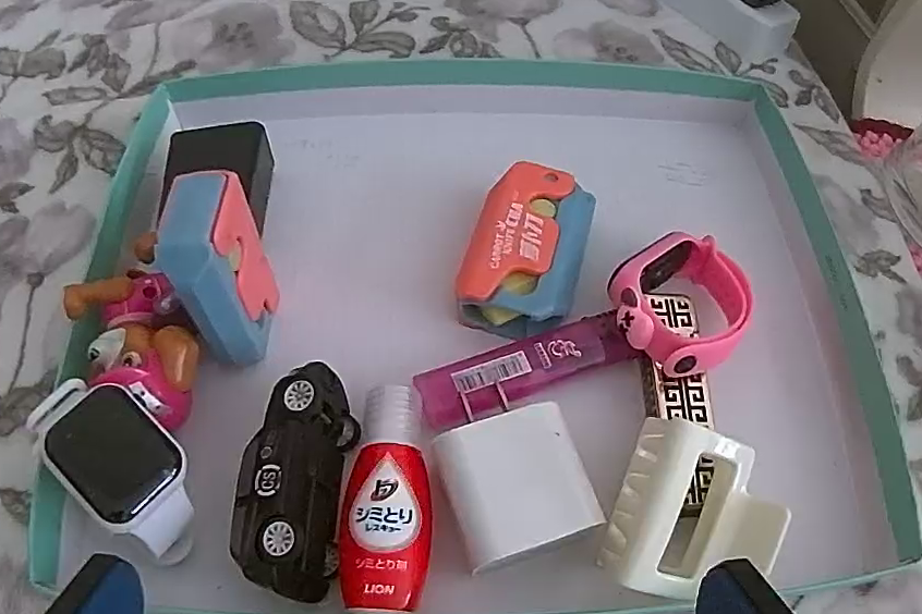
<question>If I flick the black toy car sideways toward whichever left-or-right border of the image is closest, does it go right or left? Return JSON.</question>
<answer>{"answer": "left"}</answer>
<question>If a scanner swept across the photo starting from its left edge, which would it reach first, the red bottle at 387,507 or the pink watch? Return JSON.</question>
<answer>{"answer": "the red bottle"}</answer>
<question>From the camera's view, which side of the red bottle at 387,507 should you push, left or right, to slide it toward the pink watch? Return JSON.</question>
<answer>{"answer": "left"}</answer>
<question>One person says the toy pup is left of the white charger in the camera view; another says right. Which word did the correct person use: left or right? Return JSON.</question>
<answer>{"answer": "left"}</answer>
<question>If the white charger were shoved sideways into the toy pup, which side of the white charger would take the hit, left or right, as the camera sees it? Return JSON.</question>
<answer>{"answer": "left"}</answer>
<question>Hooking the white smartwatch and towing it leftward across the picture would take it which way, toward the centre or away from the centre? Return JSON.</question>
<answer>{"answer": "away from the centre"}</answer>
